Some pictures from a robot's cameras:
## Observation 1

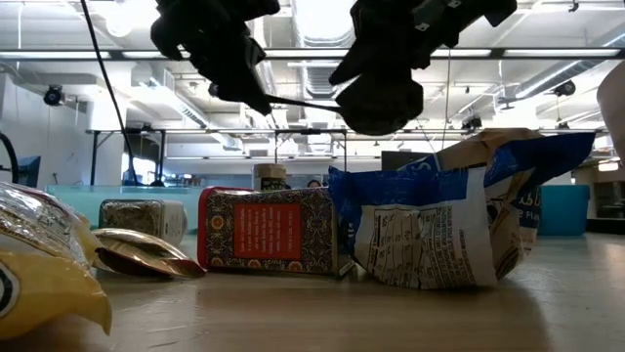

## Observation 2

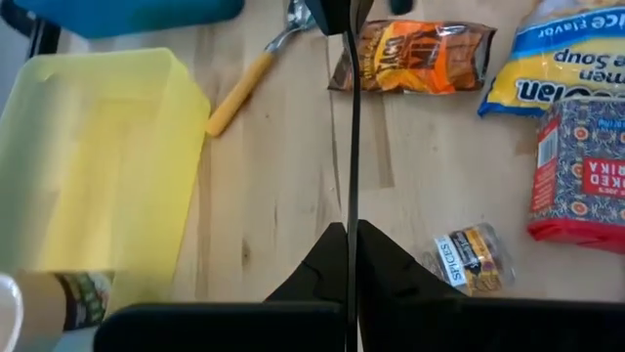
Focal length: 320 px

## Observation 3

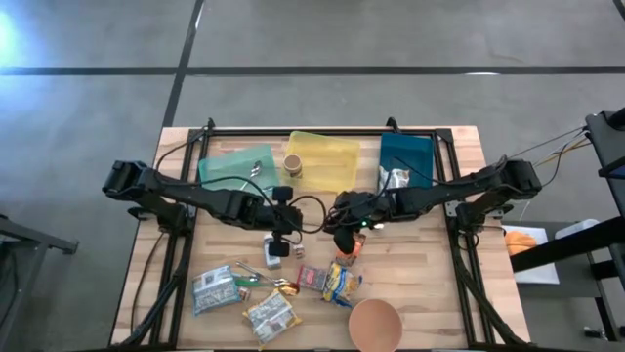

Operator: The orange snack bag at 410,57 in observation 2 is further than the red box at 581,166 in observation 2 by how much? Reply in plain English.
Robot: That's about 7.7cm.
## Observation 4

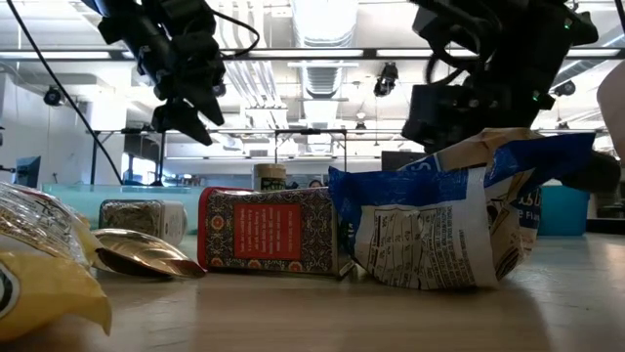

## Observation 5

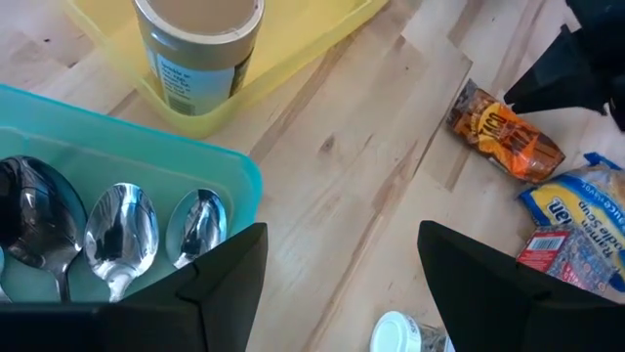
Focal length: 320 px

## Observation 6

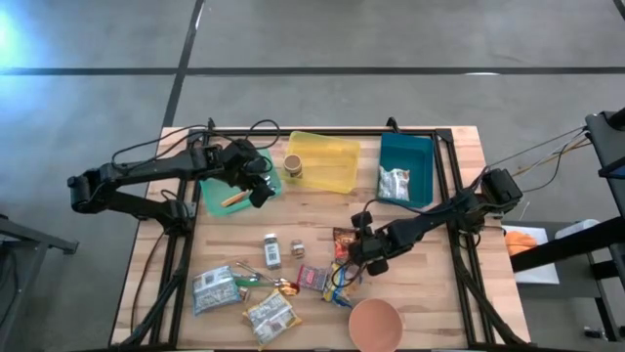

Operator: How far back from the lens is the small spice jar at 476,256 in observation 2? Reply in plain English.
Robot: I'd say 18.3cm.
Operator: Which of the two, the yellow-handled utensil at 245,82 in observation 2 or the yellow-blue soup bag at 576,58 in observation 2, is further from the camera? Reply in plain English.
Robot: That's the yellow-handled utensil.
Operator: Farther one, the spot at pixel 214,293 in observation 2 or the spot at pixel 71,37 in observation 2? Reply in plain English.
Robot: the spot at pixel 71,37 in observation 2
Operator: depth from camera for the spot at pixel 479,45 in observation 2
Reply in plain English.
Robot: About 22.0cm from the camera.
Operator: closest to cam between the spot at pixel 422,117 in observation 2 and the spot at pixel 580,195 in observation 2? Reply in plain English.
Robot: I'd say the spot at pixel 580,195 in observation 2.
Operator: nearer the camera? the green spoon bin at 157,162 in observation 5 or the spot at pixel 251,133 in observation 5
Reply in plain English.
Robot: The green spoon bin at 157,162 in observation 5, it seems.
